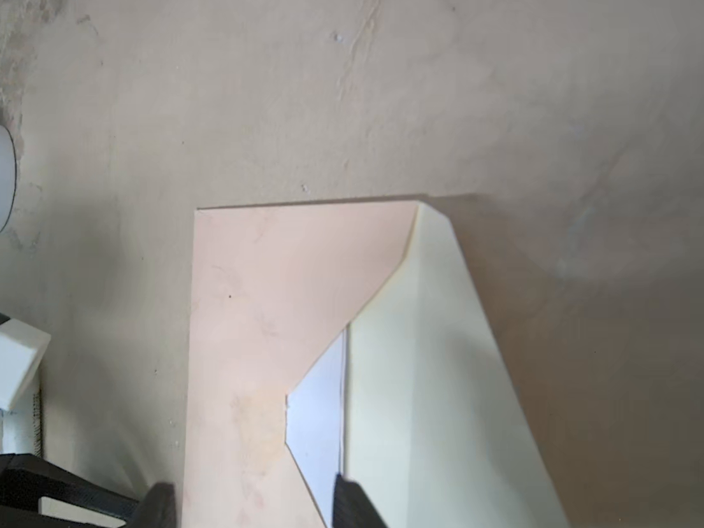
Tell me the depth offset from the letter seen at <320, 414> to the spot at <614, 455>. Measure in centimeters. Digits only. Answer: -4.0
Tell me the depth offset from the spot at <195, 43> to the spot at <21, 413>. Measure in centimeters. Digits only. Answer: 6.0
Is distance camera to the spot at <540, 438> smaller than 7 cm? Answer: no
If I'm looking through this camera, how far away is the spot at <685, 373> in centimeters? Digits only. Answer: 12.2
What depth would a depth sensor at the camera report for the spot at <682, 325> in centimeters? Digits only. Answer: 12.2
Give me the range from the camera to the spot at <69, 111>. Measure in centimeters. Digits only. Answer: 26.4
